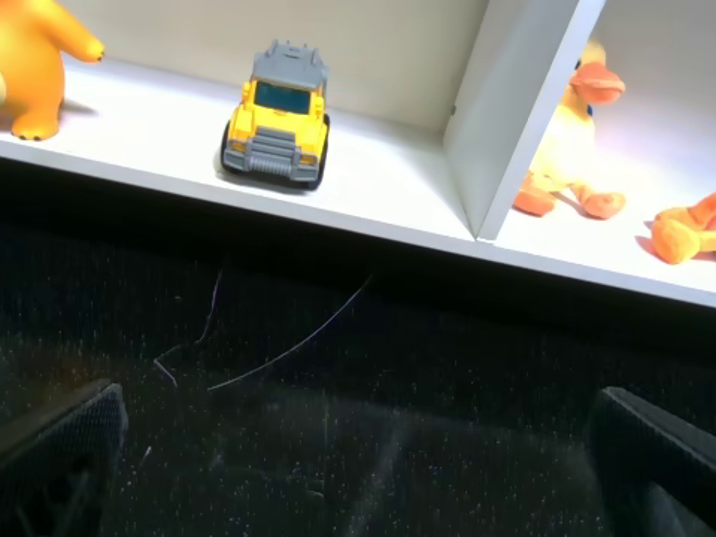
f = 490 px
[request] Judging from the image, how far is point (63, 166) from point (628, 117), in centimetres?
[reply] 42.8 centimeters.
[request] what depth is point (91, 513) at
Answer in centimetres.
[reply] 8.6 centimeters.
[request] What distance separates point (566, 39) from the camera, in centimetres?
[reply] 24.5 centimeters.
[request] Next: point (628, 117) or point (309, 220), which is closer to the camera?
[reply] Point (309, 220).
[request] Is it point (208, 49) or point (76, 495) that's farther from the camera?
[reply] Point (208, 49).
